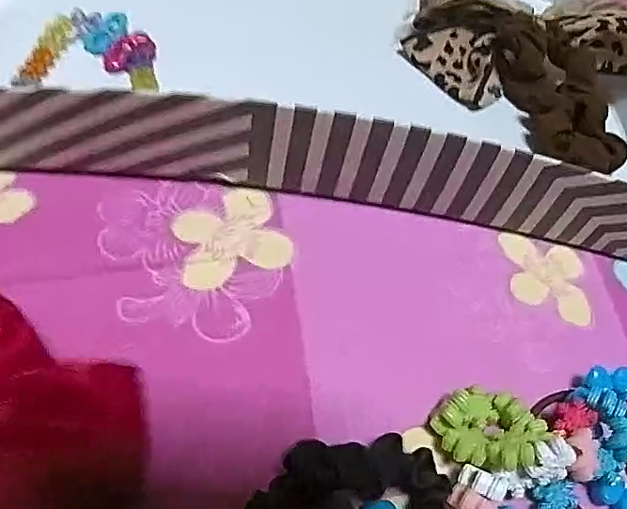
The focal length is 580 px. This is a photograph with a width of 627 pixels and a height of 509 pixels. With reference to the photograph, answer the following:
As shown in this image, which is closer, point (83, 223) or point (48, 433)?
point (48, 433)

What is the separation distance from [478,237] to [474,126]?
0.061 m

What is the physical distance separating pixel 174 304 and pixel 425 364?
0.073 metres

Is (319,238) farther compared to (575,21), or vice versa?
(575,21)

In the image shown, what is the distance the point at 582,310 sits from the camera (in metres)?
0.185

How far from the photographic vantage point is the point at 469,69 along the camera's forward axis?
24.7cm

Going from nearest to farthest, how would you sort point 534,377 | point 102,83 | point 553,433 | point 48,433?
point 48,433 < point 553,433 < point 534,377 < point 102,83

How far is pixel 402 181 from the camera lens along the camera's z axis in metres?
0.181

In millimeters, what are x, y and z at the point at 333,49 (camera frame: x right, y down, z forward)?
(11, -92, 248)

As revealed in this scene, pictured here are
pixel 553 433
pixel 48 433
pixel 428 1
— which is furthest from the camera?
pixel 428 1

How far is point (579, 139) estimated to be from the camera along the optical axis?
0.218 m

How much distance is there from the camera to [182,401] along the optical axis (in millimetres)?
141

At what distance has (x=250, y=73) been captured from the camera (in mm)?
227

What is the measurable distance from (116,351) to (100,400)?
0.112 ft

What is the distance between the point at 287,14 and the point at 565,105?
131 mm

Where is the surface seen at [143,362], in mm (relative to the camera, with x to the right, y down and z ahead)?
(-45, 28, 146)

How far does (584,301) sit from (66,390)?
16.6 centimetres

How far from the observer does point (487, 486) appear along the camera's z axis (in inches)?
5.09

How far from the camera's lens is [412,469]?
130 millimetres

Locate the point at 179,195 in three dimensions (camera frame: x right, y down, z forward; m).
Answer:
(-0.043, -0.020, 0.184)

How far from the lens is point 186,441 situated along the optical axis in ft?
0.443

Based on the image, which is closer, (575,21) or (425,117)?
(425,117)

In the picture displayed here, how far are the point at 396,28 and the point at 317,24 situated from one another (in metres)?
0.040
